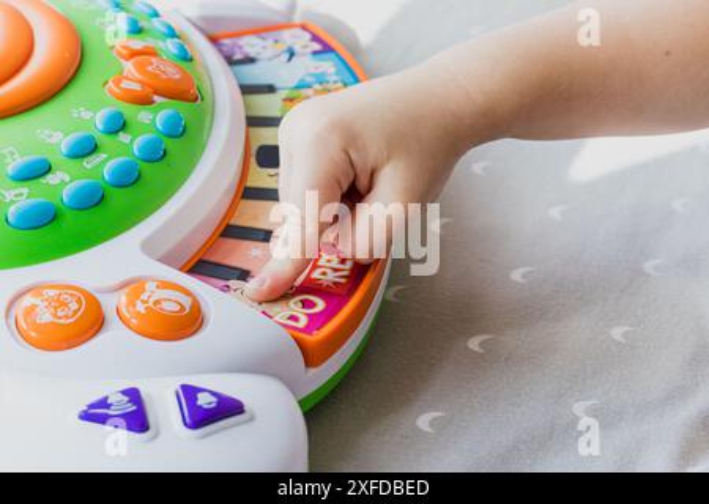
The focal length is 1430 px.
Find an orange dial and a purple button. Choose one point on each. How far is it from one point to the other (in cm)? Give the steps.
Orange dial: pixel (59, 317), depth ≈ 51.8 cm
Purple button: pixel (118, 411), depth ≈ 49.0 cm
Offset in the image plane ≈ 4.1 cm
Depth offset = 51.8 - 49.0 = 2.8 cm
Straight-line distance = √(offset in the image plane² + depth offset²) = √(4.1² + 2.8²) = 5.0 cm
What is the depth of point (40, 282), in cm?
54.1
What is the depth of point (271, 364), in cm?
53.5
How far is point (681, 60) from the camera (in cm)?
59.3
